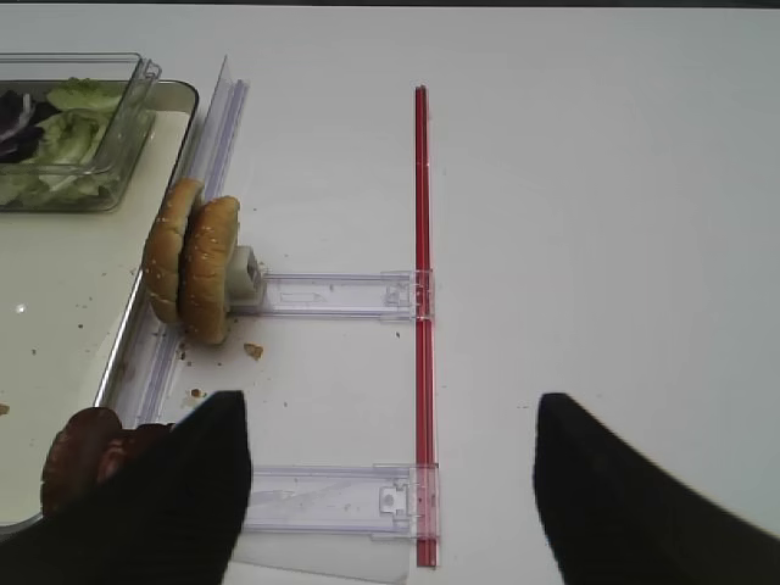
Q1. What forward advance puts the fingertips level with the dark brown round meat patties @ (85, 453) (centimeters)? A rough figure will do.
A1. 13 centimeters

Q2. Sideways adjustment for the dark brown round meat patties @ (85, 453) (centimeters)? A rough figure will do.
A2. left by 14 centimeters

